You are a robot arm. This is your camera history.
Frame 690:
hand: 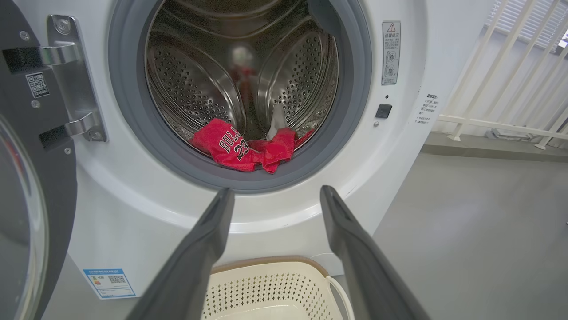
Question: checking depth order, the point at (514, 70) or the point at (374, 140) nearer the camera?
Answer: the point at (374, 140)

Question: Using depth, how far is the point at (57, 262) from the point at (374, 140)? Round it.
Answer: 42cm

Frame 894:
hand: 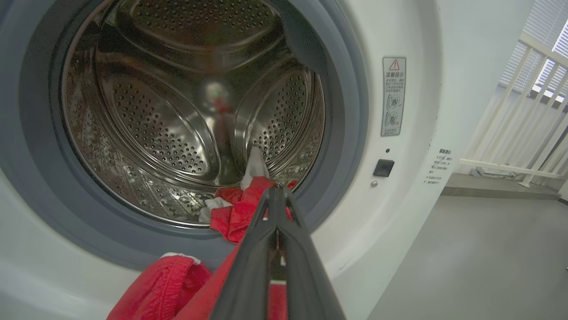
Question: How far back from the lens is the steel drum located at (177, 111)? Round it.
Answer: 49cm

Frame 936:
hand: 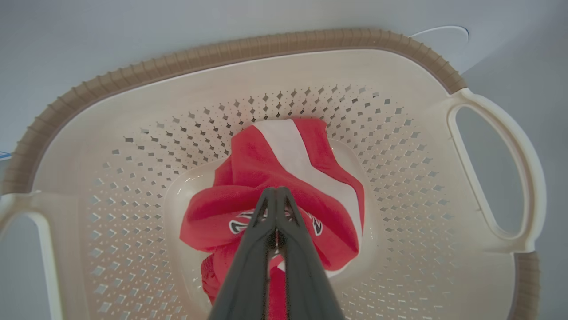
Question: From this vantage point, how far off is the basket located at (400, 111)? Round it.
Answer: 19cm

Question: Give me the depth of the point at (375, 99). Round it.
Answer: 20cm

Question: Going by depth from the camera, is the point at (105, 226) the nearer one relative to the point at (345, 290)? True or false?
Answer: true

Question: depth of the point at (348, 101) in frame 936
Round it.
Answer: 21cm

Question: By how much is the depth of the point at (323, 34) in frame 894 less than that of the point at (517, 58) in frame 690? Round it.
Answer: 106cm

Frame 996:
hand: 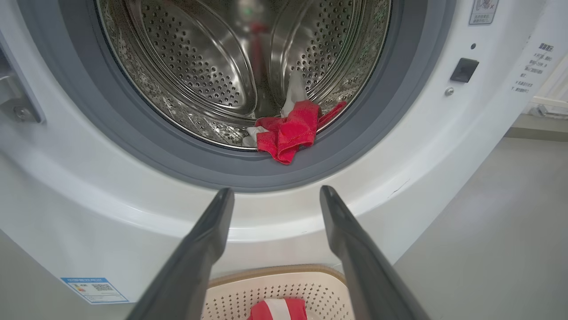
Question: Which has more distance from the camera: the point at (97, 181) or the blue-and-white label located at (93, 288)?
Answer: the blue-and-white label located at (93, 288)

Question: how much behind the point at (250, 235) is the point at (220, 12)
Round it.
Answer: 13cm

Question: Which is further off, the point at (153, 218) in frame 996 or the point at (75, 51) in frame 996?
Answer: the point at (153, 218) in frame 996

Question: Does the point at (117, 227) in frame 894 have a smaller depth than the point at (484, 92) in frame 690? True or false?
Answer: true

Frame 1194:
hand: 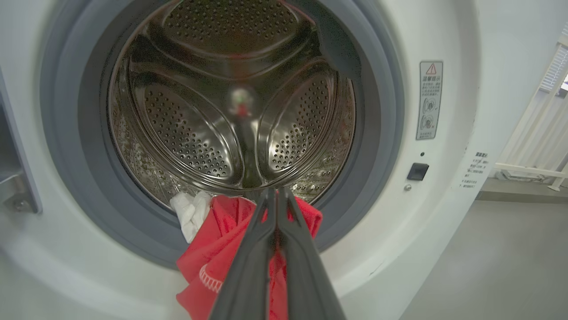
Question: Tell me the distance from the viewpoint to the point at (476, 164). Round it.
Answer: 22cm

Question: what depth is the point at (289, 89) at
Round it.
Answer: 51cm

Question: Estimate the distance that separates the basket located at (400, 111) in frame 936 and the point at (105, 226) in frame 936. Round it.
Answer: 27cm

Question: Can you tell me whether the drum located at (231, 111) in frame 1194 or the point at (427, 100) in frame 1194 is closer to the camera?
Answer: the point at (427, 100) in frame 1194

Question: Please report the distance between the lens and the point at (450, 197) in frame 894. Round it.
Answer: 140cm

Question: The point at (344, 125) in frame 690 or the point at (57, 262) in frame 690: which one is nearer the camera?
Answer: the point at (57, 262) in frame 690

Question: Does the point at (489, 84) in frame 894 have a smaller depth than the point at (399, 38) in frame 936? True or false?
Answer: false

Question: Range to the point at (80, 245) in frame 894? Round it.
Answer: 20cm

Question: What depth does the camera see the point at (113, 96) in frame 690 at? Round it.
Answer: 25cm

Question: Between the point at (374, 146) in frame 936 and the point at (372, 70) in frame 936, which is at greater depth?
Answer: the point at (374, 146) in frame 936

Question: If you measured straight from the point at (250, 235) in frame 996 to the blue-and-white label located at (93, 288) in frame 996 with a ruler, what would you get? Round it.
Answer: 29cm

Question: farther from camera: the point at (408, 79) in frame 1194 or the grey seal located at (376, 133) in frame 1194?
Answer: the grey seal located at (376, 133) in frame 1194

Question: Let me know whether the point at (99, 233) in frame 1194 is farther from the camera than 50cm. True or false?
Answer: false

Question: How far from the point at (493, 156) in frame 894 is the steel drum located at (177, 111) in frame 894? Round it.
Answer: 204cm

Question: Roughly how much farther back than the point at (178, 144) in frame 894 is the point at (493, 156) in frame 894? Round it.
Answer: 101cm

